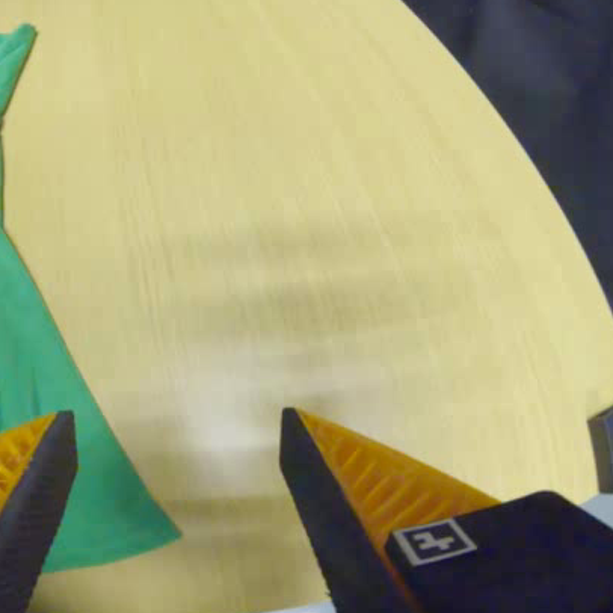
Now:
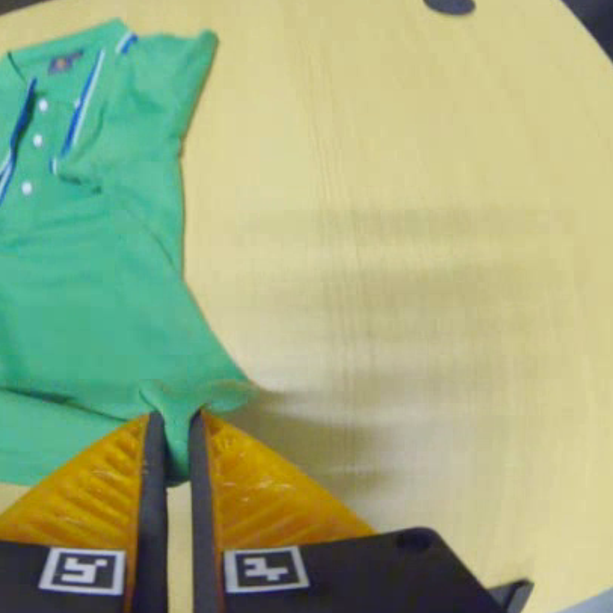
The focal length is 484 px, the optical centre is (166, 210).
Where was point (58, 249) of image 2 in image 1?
out of view
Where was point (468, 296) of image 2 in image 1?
[262, 201]
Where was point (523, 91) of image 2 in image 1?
[311, 31]
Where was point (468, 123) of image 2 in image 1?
[255, 63]
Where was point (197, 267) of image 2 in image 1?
[13, 216]
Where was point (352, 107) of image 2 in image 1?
[147, 67]
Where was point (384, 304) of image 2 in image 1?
[180, 218]
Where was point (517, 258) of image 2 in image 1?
[308, 163]
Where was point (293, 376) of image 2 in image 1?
[105, 292]
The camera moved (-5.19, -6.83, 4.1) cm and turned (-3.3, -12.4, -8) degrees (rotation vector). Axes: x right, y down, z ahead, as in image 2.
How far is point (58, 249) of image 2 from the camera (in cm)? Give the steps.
Same point in image 1: out of view, so can't triangulate
Depth by eye ≈ 34.8 cm
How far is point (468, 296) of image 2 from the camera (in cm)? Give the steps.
Same point in image 1: (262, 201)
Lens distortion: too large to triangulate
Depth by eye ≈ 24.3 cm
